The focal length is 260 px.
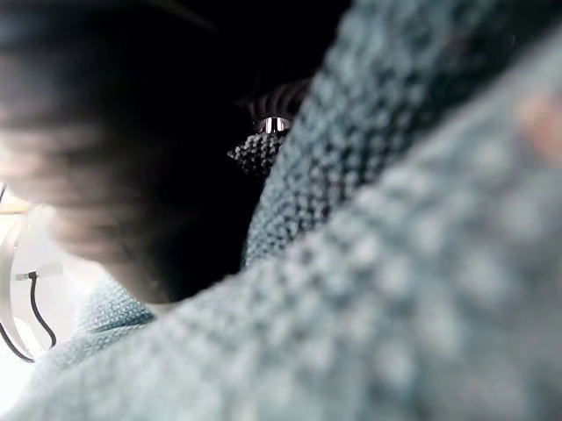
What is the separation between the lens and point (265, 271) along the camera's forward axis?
0.039 metres

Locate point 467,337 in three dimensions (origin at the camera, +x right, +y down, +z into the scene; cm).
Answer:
(1.9, 1.1, 2.6)

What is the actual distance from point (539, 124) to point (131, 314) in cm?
8.6

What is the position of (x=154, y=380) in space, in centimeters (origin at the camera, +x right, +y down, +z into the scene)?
(-1.6, 2.1, 3.5)

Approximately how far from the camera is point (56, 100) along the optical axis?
0.125 ft

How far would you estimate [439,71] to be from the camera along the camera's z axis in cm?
3.1

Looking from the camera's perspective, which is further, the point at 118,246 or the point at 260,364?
the point at 118,246

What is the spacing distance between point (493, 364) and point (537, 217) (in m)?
0.015

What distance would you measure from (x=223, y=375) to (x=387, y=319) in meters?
0.021

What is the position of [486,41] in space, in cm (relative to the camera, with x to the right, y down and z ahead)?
(2.3, -1.9, 2.8)

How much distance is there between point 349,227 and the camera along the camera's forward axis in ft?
0.119

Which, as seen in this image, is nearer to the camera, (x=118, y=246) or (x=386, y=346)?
(x=386, y=346)

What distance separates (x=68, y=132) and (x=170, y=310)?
0.129ft

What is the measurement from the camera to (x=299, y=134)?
0.145 ft

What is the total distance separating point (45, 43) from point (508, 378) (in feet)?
0.215

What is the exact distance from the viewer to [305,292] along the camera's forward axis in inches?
1.33

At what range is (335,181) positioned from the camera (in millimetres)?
43

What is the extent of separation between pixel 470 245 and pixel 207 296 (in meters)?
0.035

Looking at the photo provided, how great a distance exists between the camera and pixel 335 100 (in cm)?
3.9

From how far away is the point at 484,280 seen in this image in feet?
0.087

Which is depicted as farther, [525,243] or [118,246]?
[118,246]
